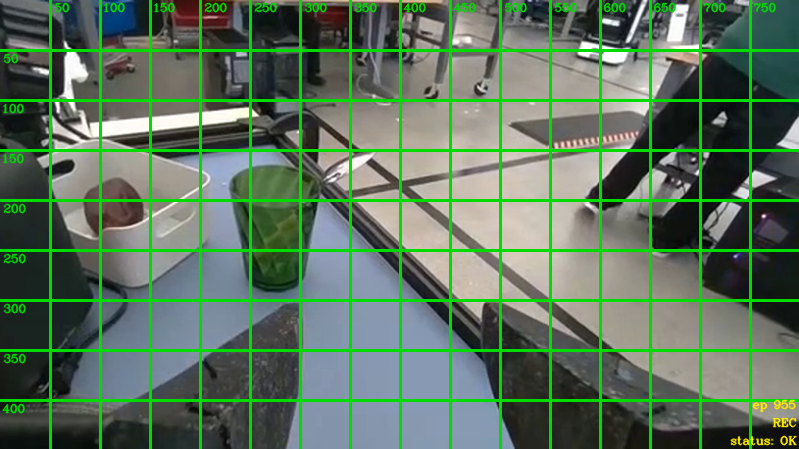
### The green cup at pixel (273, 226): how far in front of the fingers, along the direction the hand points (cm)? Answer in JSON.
{"result_cm": 31.1}

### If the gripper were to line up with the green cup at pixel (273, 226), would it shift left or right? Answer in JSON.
{"result": "left"}

